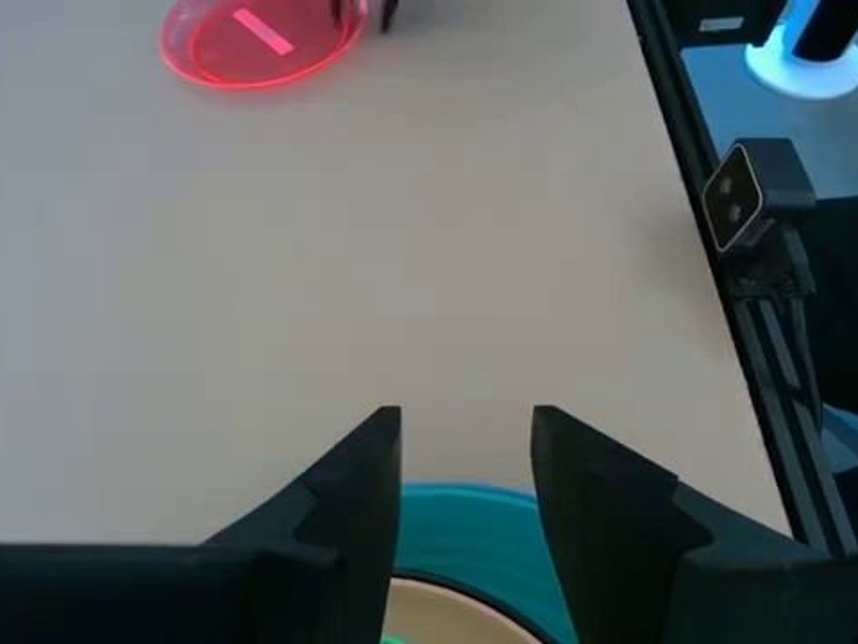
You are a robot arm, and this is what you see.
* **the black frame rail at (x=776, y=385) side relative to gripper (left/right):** right
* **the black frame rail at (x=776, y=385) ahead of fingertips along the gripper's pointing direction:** 6 inches
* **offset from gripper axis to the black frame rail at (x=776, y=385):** right 7 inches, then down 3 inches
